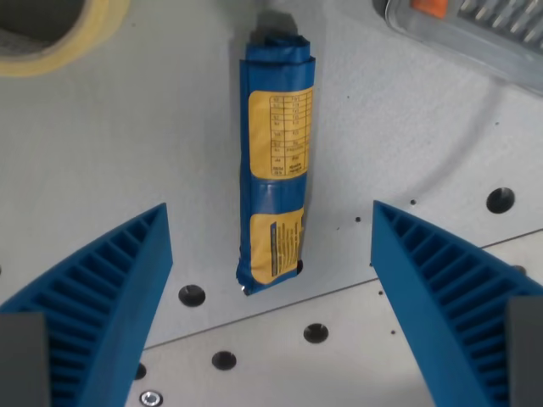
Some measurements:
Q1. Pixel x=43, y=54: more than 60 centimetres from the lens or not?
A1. No

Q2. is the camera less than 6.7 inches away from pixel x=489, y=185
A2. No

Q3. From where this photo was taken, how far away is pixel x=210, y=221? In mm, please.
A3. It's 326 millimetres away.

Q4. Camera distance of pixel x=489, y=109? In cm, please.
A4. Depth: 30.1 centimetres.

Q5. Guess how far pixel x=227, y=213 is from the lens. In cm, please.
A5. About 32.4 centimetres.

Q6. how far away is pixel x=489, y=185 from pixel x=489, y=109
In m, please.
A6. Looks like 0.049 metres.

